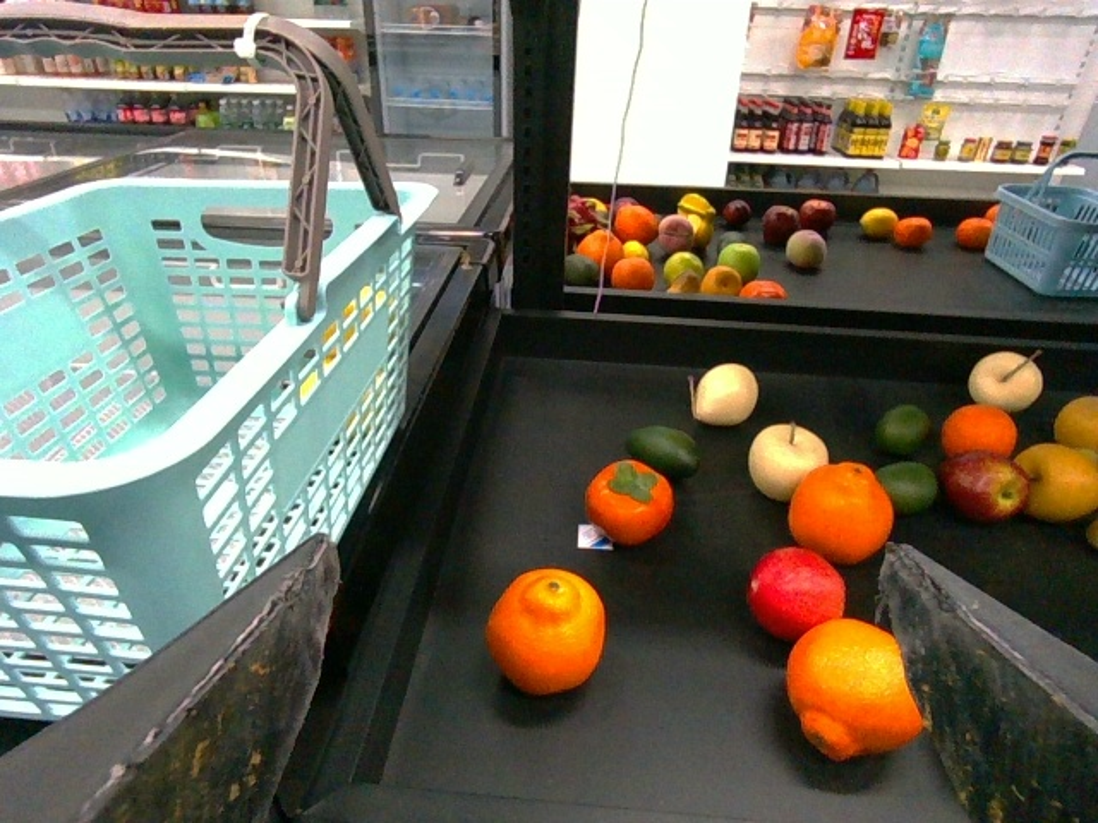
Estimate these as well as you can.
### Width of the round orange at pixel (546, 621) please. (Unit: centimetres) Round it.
9 centimetres.

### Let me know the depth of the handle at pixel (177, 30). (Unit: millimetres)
299 millimetres.

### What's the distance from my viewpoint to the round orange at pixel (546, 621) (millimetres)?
502 millimetres.

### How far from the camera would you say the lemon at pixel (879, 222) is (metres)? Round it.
1.60 metres.

